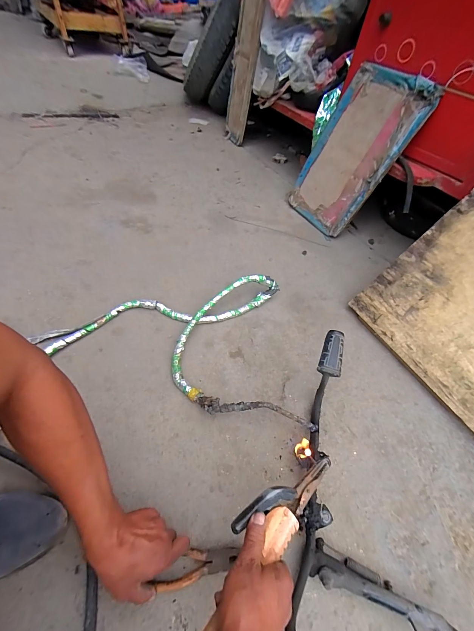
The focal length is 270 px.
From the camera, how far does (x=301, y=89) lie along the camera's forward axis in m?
0.988

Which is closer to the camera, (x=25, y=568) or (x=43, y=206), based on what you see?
(x=25, y=568)

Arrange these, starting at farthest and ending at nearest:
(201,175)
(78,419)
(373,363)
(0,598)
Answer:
(201,175), (373,363), (0,598), (78,419)

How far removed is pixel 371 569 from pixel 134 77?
2382 millimetres

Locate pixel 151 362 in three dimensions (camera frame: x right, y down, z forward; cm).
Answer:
(-19.8, 11.1, 62.2)

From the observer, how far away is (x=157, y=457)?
50.5 cm

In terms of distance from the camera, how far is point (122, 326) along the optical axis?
667 millimetres

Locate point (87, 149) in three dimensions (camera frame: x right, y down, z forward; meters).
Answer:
(-0.627, -0.692, 1.152)

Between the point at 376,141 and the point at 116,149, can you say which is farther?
the point at 116,149

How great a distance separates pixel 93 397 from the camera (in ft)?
1.825

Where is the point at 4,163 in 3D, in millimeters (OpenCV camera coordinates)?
(-847, -550, 1007)

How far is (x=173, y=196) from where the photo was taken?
3.445ft

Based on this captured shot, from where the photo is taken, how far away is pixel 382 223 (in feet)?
3.369

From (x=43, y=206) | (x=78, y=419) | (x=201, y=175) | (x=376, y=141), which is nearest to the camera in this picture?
(x=78, y=419)

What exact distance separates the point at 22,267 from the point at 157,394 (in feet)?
1.777

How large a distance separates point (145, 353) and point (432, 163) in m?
0.972

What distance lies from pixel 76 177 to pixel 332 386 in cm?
114.8

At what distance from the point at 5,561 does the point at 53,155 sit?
1.294 m

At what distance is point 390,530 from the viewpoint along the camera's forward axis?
463mm

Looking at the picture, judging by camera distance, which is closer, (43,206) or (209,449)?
(209,449)

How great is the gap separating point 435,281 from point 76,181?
121.1 cm

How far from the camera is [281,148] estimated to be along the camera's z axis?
1363mm

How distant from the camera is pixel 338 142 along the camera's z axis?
2.951ft
